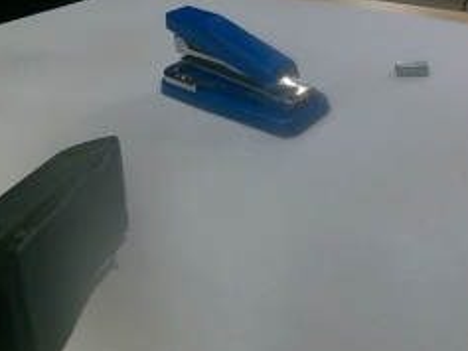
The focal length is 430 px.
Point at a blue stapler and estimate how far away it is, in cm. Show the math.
Location: (234, 75)
Edges: (227, 117), (255, 37)
Size in the image = sqrt((255 - 227)^2 + (117 - 37)^2) = 85 px
Real size: about 5.8 cm
Distance = focal length * real size / size in the image = 430 * 5.8 / 85 = 29.3 cm
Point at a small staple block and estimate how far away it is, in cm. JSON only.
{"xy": [407, 68], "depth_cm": 33.3}
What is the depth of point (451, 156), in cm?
24.5
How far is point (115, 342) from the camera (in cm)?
16.1
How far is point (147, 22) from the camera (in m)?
0.498
